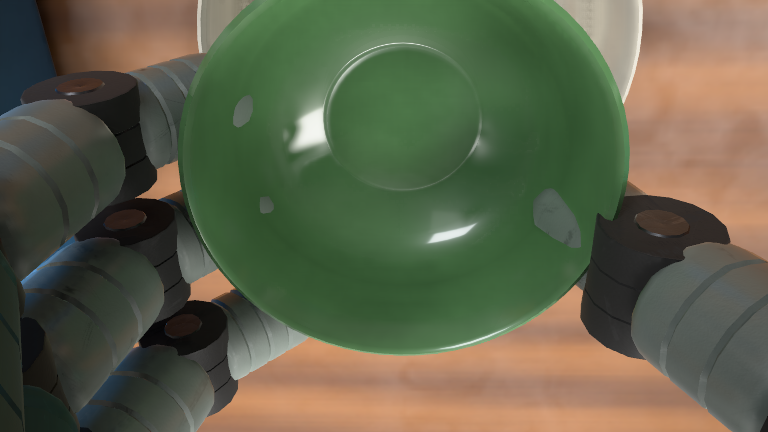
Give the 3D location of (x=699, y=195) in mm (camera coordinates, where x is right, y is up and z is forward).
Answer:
(152, 10, 316)

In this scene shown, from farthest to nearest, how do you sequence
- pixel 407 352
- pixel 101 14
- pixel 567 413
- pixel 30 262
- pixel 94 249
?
pixel 567 413 > pixel 101 14 > pixel 407 352 > pixel 94 249 > pixel 30 262

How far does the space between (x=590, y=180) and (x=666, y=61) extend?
0.143 m

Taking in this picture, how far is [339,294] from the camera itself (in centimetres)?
19.7

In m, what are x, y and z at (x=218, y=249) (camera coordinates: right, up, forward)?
(-0.044, -0.009, 0.173)

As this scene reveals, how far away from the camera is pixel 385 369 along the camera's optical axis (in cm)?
37.9

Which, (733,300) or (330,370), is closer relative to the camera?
(733,300)

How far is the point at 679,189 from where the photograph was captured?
0.314 meters

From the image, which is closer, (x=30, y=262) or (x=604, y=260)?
(x=30, y=262)

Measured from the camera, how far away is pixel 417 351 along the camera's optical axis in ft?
0.614

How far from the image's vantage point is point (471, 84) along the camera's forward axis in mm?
192

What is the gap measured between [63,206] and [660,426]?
0.377 metres

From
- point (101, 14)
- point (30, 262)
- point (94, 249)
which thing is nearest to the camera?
point (30, 262)

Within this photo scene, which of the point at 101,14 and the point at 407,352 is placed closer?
the point at 407,352

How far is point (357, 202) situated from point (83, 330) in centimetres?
9.3

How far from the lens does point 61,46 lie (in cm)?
28.6

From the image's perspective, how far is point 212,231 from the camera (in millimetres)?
172

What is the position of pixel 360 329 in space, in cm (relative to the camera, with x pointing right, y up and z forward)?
(-0.7, -3.3, 19.1)

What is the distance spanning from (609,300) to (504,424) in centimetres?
26.1

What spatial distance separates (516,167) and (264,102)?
0.077m

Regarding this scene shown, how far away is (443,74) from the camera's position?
0.626 feet

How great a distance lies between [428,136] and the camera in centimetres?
20.1

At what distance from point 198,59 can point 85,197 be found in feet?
0.177
